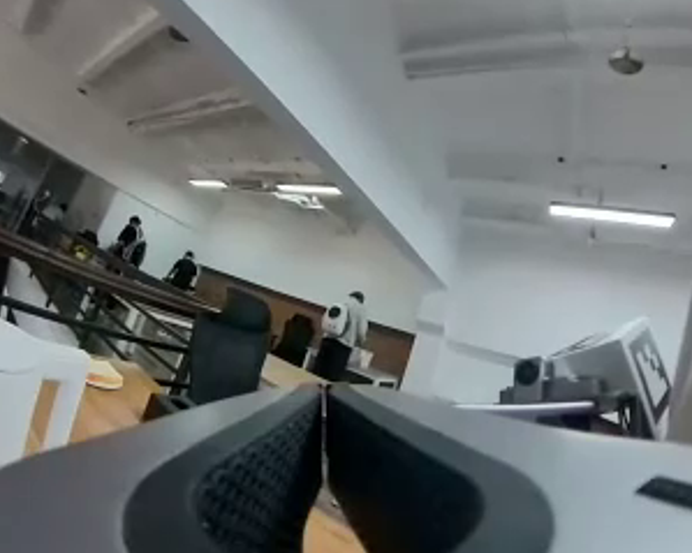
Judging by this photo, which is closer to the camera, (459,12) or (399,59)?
(459,12)

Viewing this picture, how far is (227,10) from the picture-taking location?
1296 mm

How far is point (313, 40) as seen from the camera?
1845 mm

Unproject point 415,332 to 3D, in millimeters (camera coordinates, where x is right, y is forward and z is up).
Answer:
(951, 4816, -771)

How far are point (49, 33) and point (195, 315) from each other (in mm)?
5758

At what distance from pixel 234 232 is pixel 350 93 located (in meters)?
4.395

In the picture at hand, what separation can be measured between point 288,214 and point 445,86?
3.681 metres

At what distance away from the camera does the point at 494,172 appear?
3891mm

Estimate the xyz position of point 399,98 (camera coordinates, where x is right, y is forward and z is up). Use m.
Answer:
(0.497, 2.815, 1.559)

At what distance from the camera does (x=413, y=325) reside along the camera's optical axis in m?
4.781

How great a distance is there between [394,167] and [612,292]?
10.339 feet

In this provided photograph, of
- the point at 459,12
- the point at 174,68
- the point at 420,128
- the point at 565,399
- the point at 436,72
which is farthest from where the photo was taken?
the point at 174,68

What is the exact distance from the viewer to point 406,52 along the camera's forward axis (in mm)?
2610

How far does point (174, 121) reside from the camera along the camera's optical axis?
4665mm

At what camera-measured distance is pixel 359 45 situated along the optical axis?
2.240 meters

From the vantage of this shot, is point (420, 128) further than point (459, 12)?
Yes

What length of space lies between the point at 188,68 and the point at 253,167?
75.83 inches

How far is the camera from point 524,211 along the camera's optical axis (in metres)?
4.296

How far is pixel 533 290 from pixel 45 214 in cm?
741.1

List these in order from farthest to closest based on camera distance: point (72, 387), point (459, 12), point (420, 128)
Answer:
1. point (420, 128)
2. point (459, 12)
3. point (72, 387)

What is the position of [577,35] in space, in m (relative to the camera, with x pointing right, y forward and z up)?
(1.689, 1.875, 1.612)

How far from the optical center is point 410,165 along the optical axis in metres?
3.217

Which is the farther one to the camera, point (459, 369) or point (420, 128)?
point (459, 369)
